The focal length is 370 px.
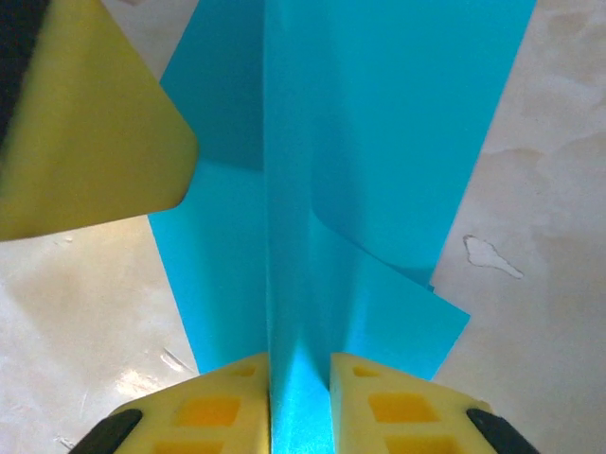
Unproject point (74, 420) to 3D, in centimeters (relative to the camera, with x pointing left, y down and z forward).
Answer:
(6.9, 5.8, 11.2)

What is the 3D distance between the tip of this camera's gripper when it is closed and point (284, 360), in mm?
7

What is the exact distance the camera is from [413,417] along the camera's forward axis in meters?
0.070

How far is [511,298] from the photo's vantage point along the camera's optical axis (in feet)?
0.312

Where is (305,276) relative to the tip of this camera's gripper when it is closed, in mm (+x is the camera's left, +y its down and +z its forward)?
(0, -23, 7)

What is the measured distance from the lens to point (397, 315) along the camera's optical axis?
9.7 centimetres

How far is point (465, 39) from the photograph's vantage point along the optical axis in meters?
0.101

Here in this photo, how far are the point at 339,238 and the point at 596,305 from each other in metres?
0.066

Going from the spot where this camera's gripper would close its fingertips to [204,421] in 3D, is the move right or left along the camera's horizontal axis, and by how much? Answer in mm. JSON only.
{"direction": "left", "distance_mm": 20}

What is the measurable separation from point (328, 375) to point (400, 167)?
5.8cm

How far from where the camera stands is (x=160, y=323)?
111 mm

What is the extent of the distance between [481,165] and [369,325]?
53mm

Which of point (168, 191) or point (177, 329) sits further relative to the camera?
point (177, 329)

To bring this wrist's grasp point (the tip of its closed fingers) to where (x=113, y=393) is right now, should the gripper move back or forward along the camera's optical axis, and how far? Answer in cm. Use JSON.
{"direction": "forward", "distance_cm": 1.7}

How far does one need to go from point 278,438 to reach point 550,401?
0.068 meters

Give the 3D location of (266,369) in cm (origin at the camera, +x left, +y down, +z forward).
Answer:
(0.8, 3.0, 8.0)

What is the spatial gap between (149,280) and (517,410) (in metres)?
0.107

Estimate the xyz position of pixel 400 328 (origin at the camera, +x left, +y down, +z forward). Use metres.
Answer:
(-0.025, 0.025, 0.096)

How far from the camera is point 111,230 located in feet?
0.385

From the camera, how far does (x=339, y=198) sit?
0.336 feet

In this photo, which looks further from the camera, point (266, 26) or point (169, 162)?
point (266, 26)

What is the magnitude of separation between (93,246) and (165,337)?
0.038 metres

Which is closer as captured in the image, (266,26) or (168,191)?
(168,191)

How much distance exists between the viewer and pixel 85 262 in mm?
118

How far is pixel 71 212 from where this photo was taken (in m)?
0.053
